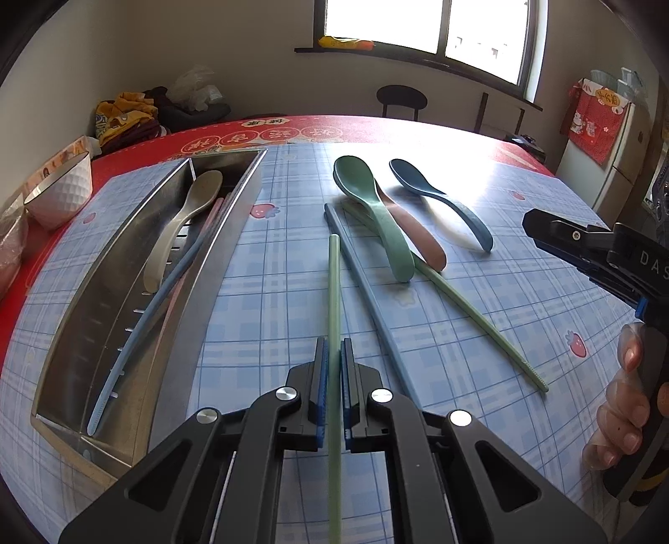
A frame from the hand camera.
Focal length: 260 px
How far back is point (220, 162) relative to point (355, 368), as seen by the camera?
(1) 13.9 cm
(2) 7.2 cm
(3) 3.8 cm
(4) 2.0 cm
(1) 13.9 cm
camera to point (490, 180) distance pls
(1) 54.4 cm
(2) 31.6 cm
(2) 31.6 cm
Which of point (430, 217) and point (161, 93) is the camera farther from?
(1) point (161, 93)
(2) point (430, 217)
(1) point (161, 93)
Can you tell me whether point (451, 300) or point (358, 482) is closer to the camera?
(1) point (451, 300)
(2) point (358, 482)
(2) point (358, 482)
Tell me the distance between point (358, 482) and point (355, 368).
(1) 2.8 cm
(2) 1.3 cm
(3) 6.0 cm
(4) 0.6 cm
(3) 6.0 cm
